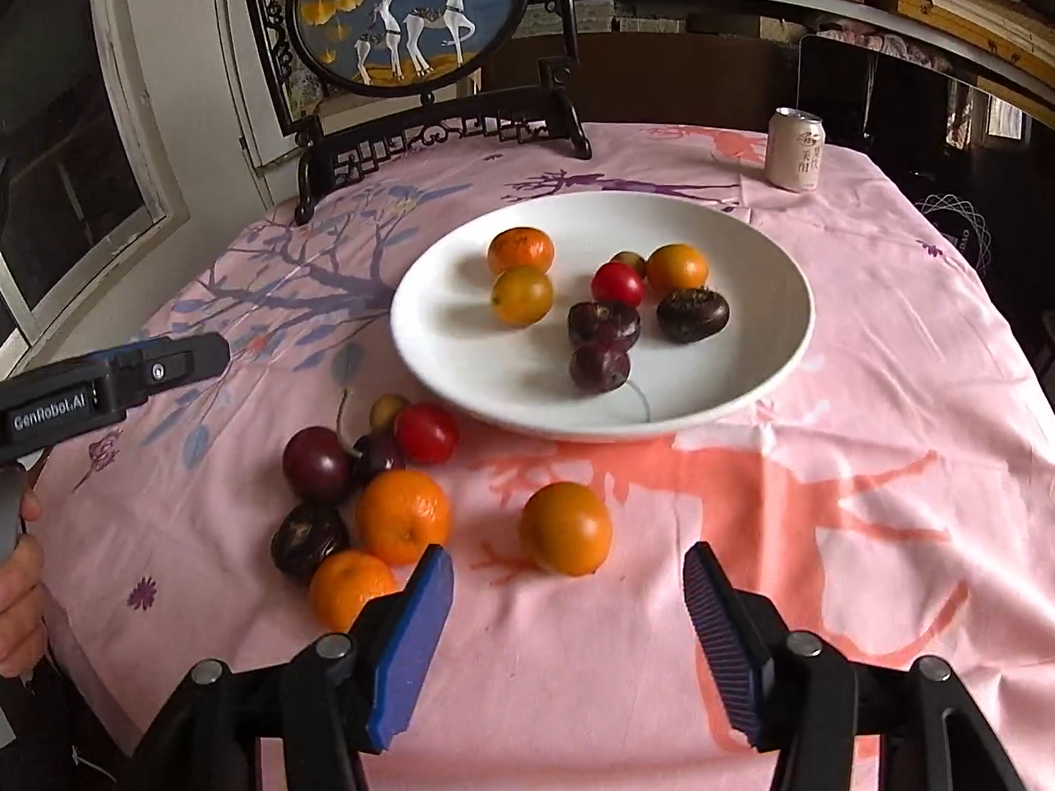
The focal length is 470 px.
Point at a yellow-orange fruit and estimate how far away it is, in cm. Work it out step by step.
Pixel: (521, 296)
Edges: (492, 304), (552, 289)
Size in the image = √((552 − 492)² + (304 − 289)²) = 62 px
Actual size ≈ 3.7 cm
Depth = focal length × actual size ÷ size in the image = 470 × 3.7 ÷ 62 = 28.0 cm
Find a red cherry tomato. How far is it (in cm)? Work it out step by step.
Pixel: (617, 285)
Edges: (593, 277), (644, 288)
Size in the image = √((644 − 593)² + (288 − 277)²) = 52 px
Actual size ≈ 3.1 cm
Depth = focal length × actual size ÷ size in the image = 470 × 3.1 ÷ 52 = 28.0 cm
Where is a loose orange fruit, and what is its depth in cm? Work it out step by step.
Pixel: (567, 529)
Edges: (521, 521), (612, 536)
Size in the image = √((612 − 521)² + (536 − 521)²) = 92 px
Actual size ≈ 3.5 cm
Depth = focal length × actual size ÷ size in the image = 470 × 3.5 ÷ 92 = 17.9 cm
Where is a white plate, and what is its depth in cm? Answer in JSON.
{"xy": [455, 346], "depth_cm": 27.3}
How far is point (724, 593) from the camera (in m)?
0.091
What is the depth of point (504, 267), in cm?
29.7
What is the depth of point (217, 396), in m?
0.282
